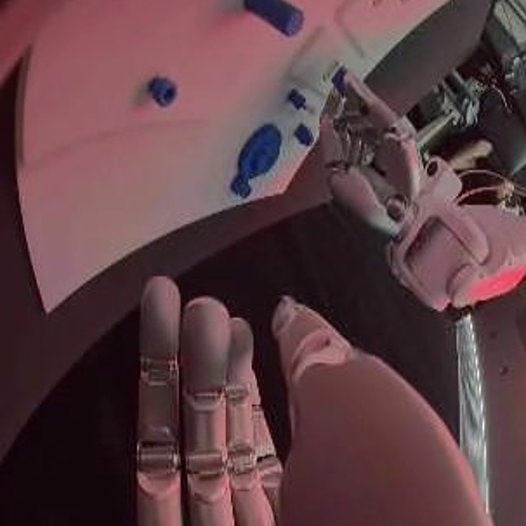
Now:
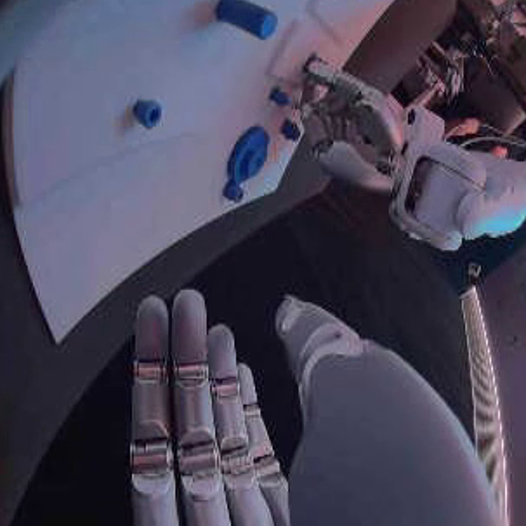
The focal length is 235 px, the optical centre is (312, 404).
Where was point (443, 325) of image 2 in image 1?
[436, 349]
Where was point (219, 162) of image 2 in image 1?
[230, 154]
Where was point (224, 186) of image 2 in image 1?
[233, 180]
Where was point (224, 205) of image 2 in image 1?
[231, 199]
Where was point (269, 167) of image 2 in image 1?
[279, 168]
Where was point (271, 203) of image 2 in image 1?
[277, 205]
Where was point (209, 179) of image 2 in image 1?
[218, 170]
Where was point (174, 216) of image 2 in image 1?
[180, 201]
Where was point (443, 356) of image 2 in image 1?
[433, 380]
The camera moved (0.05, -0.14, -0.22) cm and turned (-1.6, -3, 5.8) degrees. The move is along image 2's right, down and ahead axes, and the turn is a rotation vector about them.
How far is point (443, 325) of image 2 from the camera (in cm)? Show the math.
In image 1: (436, 349)
Lens distortion: too large to triangulate
Estimated depth ≈ 166.3 cm
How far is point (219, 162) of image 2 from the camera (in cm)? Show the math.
In image 1: (230, 154)
Lens distortion: too large to triangulate
Estimated depth ≈ 18.5 cm
